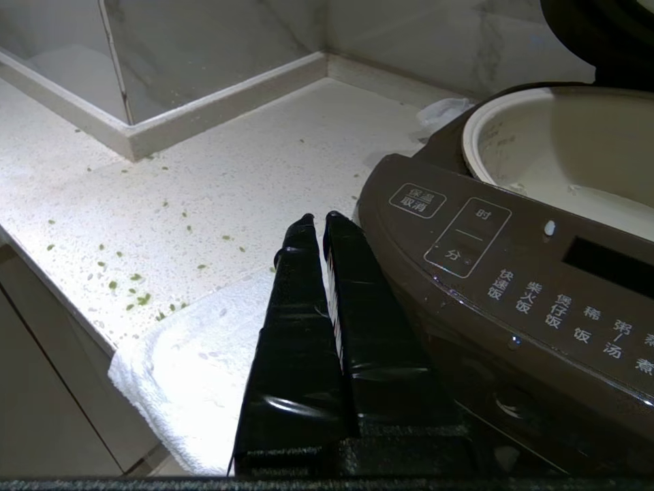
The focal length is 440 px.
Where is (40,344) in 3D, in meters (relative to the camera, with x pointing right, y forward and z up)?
(-0.417, 0.606, -0.144)

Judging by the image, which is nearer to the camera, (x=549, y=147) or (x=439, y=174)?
(x=439, y=174)

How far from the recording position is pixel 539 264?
0.18m

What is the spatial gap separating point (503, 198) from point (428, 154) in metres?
0.11

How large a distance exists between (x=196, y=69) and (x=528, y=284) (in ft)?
1.81

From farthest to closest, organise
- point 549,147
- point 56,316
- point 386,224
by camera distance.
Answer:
1. point 56,316
2. point 549,147
3. point 386,224

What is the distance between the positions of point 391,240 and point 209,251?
0.29m

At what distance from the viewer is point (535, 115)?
1.216ft

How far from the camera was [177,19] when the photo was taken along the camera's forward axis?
53.3cm

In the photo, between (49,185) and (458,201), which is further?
(49,185)

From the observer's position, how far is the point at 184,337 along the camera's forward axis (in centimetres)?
35.9

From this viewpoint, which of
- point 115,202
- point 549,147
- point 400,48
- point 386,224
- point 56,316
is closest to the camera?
point 386,224

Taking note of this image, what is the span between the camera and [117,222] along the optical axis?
47.0cm

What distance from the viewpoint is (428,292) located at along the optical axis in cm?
17.5

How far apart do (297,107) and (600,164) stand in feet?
1.45

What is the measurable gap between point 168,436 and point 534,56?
0.62 metres

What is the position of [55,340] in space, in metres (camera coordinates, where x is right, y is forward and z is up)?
(-0.405, 0.624, -0.142)

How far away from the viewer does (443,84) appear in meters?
0.69

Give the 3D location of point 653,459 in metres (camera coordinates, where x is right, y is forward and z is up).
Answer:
(0.099, 0.141, -0.066)

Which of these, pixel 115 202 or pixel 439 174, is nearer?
pixel 439 174

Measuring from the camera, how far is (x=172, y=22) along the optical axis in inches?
20.86

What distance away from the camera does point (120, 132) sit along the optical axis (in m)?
0.54

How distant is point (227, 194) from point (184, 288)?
6.01 inches
